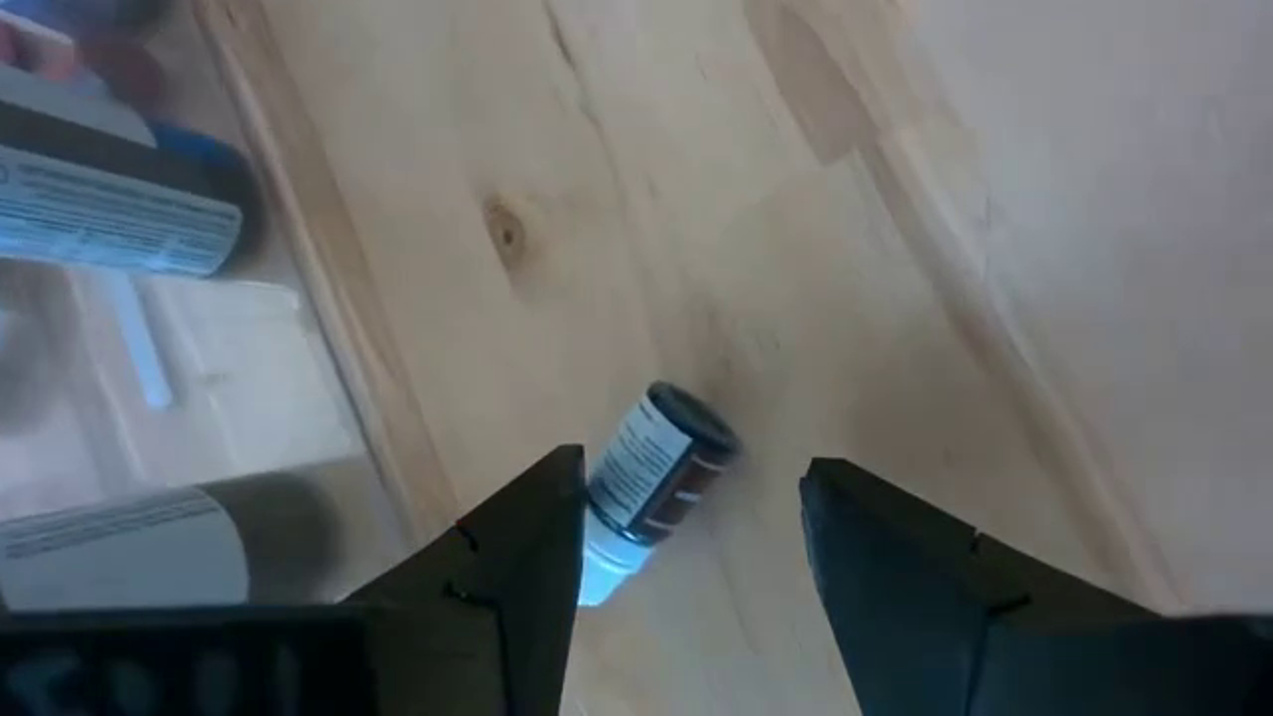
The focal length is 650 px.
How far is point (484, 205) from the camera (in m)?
0.137
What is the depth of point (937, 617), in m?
0.069
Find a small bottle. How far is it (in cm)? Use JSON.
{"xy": [673, 448], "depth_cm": 10.3}
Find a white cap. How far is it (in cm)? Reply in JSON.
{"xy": [617, 557], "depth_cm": 11.1}
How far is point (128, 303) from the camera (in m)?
0.174
